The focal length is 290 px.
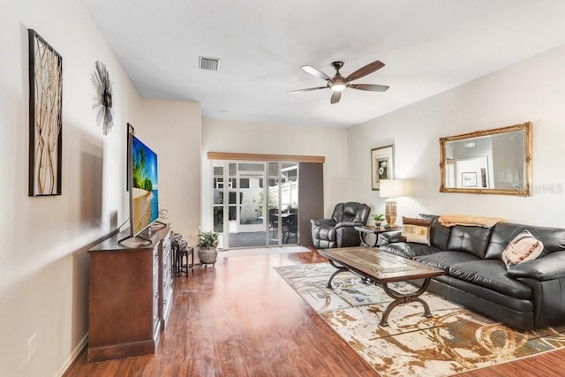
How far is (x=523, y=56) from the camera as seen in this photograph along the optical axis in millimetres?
3254

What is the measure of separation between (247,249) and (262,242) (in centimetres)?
43

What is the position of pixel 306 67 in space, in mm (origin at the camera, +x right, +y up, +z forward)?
(242, 1207, 2854)

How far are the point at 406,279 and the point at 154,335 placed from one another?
2201 millimetres

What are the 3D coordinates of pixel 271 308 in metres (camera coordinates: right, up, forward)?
(-0.12, -1.29, 3.07)

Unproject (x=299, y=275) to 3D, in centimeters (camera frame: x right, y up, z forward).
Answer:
(25, -128, 419)

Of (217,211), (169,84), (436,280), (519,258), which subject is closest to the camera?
(519,258)

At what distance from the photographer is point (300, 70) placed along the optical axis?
3545 mm

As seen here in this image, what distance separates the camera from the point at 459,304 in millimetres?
3062

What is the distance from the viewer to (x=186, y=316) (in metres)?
2.87

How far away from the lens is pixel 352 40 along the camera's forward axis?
9.36ft

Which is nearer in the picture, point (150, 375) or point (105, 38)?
point (150, 375)

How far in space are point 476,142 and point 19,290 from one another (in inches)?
190

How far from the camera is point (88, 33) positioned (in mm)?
2455

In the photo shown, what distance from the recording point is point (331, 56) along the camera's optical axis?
3.19m

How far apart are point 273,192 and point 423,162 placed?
3102 millimetres

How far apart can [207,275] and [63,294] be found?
2390mm

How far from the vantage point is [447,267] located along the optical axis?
10.2 feet

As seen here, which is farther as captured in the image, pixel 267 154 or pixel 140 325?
pixel 267 154

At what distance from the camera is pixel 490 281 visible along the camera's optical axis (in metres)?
2.66

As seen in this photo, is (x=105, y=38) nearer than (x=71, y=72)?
No

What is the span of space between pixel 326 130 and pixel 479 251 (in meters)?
4.23

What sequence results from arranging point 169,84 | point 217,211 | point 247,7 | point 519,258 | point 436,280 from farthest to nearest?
point 217,211, point 169,84, point 436,280, point 519,258, point 247,7
